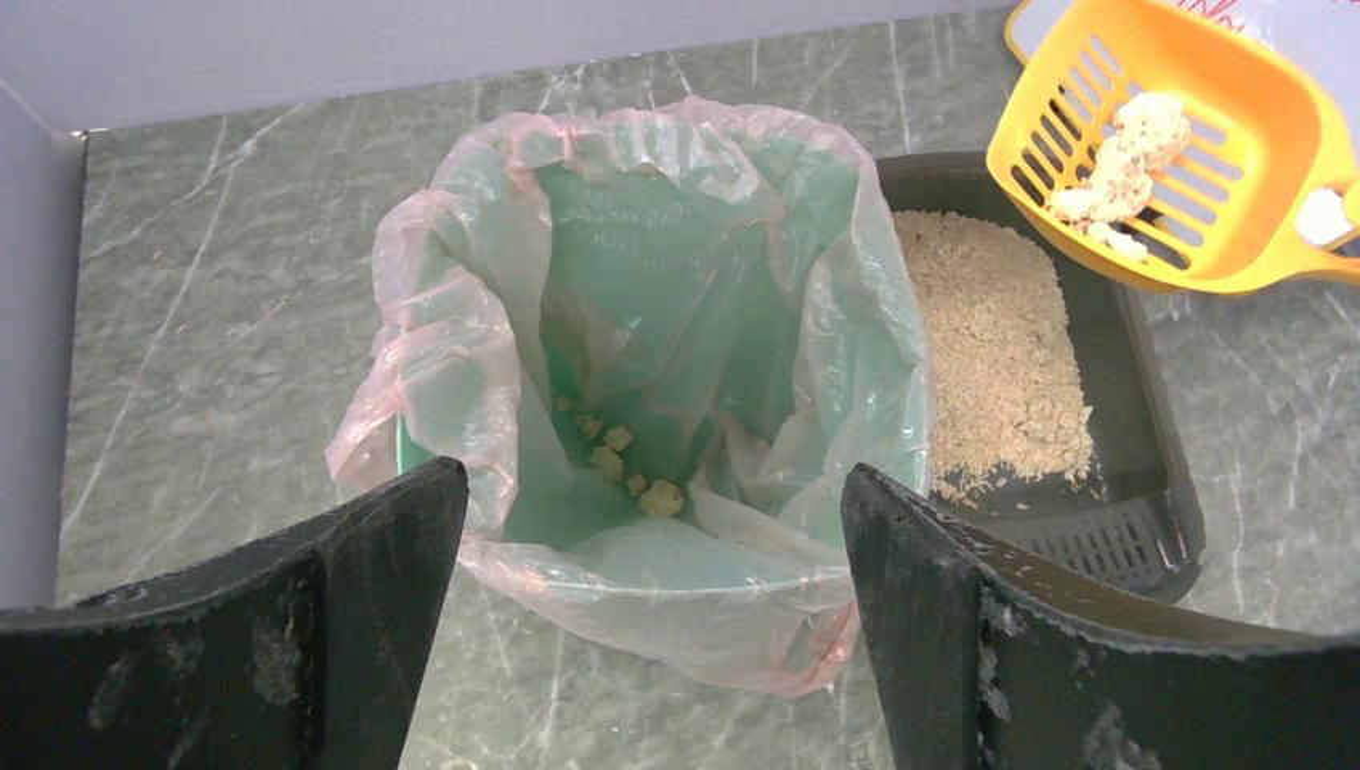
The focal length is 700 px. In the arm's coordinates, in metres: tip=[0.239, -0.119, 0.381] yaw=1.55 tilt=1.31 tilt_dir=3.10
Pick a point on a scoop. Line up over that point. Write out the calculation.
Scoop: at (1267, 159)
Where the gripper would land: (632, 567)
Gap right in the picture: about 0.228 m
Gap up in the picture: about 0.141 m
Picture right, in the arm's axes = (cos(yaw), sin(yaw)) = (cos(1.55), sin(1.55)) = (0.021, 1.000)
Picture up, in the arm's axes = (-sin(yaw), cos(yaw)) = (-1.000, 0.021)
Move = gap right * picture right + gap up * picture up = 0.228 * (0.021, 1.000) + 0.141 * (-1.000, 0.021) = (-0.136, 0.231) m
New position = tip + move = (0.239, -0.119) + (-0.136, 0.231) = (0.103, 0.112) m
Length of the move = sqrt((-0.136)^2 + 0.231^2) = 0.268 m
Already lined up (within 0.02 m)? 0.268 >= 0.02, so no
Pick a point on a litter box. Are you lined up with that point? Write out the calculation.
Litter box: at (1117, 525)
Where the gripper would land: (632, 567)
Gap right in the picture: about 0.328 m
Gap up in the picture: about 0.065 m
Picture right, in the arm's axes = (cos(yaw), sin(yaw)) = (cos(1.55), sin(1.55)) = (0.021, 1.000)
Picture up, in the arm's axes = (-sin(yaw), cos(yaw)) = (-1.000, 0.021)
Move = gap right * picture right + gap up * picture up = 0.328 * (0.021, 1.000) + 0.065 * (-1.000, 0.021) = (-0.058, 0.329) m
New position = tip + move = (0.239, -0.119) + (-0.058, 0.329) = (0.181, 0.210) m
Length of the move = sqrt((-0.058)^2 + 0.329^2) = 0.334 m
Lined up (within 0.02 m)? 0.334 >= 0.02, so no
